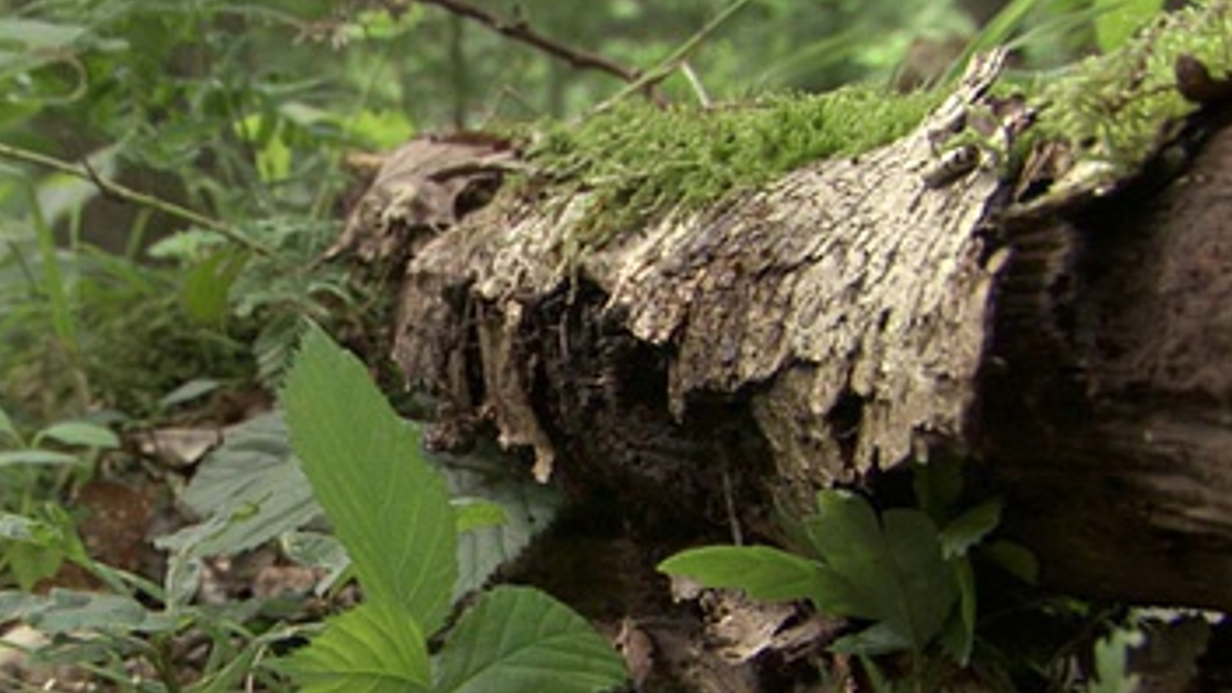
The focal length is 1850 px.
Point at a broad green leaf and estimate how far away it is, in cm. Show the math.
Location: (372, 481)
Edge pixels: (302, 341), (439, 628)
Span in the image = sqrt((439 - 302)^2 + (628 - 341)^2) = 318 px
Real span ≈ 9.9 cm
Depth = focal length * real span / span in the image = 1850 * 9.9 / 318 = 57.6 cm
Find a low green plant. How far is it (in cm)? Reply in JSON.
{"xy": [421, 596], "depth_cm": 58.6}
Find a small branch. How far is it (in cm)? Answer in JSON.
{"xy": [512, 29], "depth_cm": 109.9}
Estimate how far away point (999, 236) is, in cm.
54.2
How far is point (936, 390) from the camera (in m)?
0.532
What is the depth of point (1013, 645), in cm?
63.2
